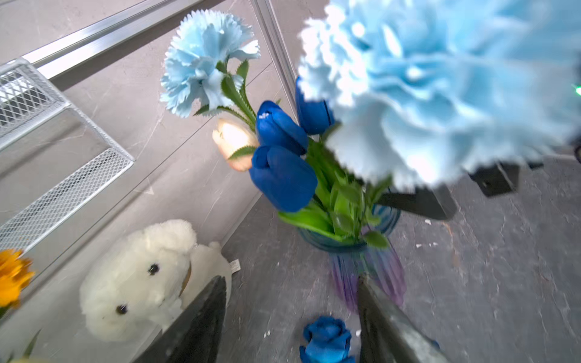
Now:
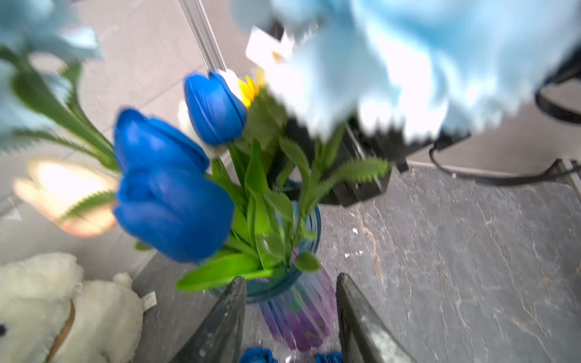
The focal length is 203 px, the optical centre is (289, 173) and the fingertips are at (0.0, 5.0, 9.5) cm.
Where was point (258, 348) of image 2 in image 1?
[331, 317]
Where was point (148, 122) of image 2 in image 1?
[272, 117]
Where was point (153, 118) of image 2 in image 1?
[276, 113]
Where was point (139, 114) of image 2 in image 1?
[270, 107]
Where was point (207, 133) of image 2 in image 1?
[307, 126]
